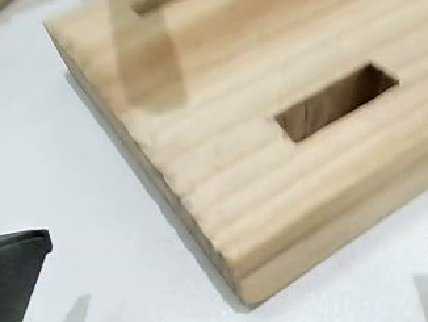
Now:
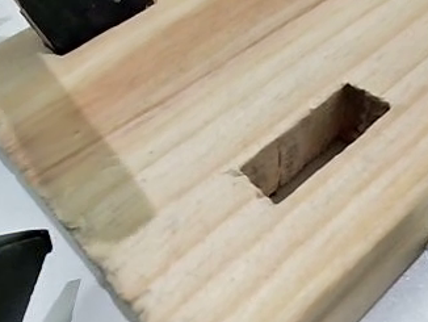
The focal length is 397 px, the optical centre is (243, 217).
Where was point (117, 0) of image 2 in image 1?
moved
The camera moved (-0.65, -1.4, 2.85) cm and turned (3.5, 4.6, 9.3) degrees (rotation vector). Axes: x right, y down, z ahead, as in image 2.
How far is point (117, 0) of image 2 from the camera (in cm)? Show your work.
In image 1: it moved, so can't triangulate
Estimated depth ≈ 12.8 cm
